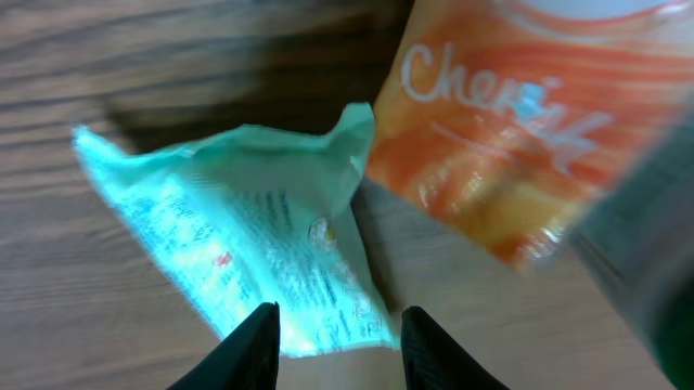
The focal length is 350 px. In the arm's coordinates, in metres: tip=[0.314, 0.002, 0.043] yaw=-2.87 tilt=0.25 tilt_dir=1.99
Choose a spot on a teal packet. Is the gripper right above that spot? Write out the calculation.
Teal packet: pixel (249, 249)
Spot straight below the gripper: (341, 262)
Offset right in the image ≈ -0.028 m
Offset up in the image ≈ 0.006 m
Image right, in the arm's axes = (cos(yaw), sin(yaw)) = (cos(-2.87), sin(-2.87)) = (-0.963, -0.268)
Image up, in the arm's axes = (-sin(yaw), cos(yaw)) = (0.268, -0.963)
Move = offset right × image right + offset up × image up = -0.028 × (-0.963, -0.268) + 0.006 × (0.268, -0.963) = (0.029, 0.002) m
New position = tip + move = (0.314, 0.002) + (0.029, 0.002) = (0.343, 0.004) m
Length of the move = √(0.029² + 0.002²) = 0.029 m
Lined up (within 0.02 m)? 0.029 ≥ 0.02, so no
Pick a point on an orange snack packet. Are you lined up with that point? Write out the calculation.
Orange snack packet: pixel (504, 141)
Spot straight below the gripper: (341, 262)
Offset right in the image ≈ 0.035 m
Offset up in the image ≈ 0.048 m
Image right, in the arm's axes = (cos(yaw), sin(yaw)) = (cos(-2.87), sin(-2.87)) = (-0.963, -0.268)
Image up, in the arm's axes = (-sin(yaw), cos(yaw)) = (0.268, -0.963)
Move = offset right × image right + offset up × image up = 0.035 × (-0.963, -0.268) + 0.048 × (0.268, -0.963) = (-0.021, -0.056) m
New position = tip + move = (0.314, 0.002) + (-0.021, -0.056) = (0.293, -0.054) m
Length of the move = √((-0.021)² + (-0.056)²) = 0.060 m
Lined up (within 0.02 m)? 0.060 ≥ 0.02, so no
